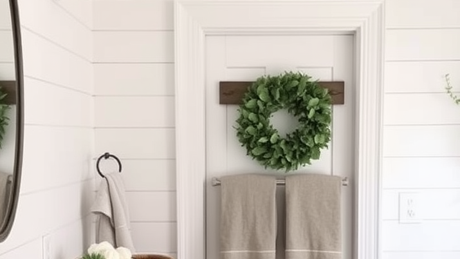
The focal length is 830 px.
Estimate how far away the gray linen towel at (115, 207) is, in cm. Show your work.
Endpoints: (118, 173), (131, 252)
Actual span ~ 32.1 cm
Span in the image = sqrt((131 - 118)**2 + (252 - 173)**2) = 80 px
Distance from the camera = focal length * actual span / span in the image = 830 * 32.1 / 80 = 333.0 cm
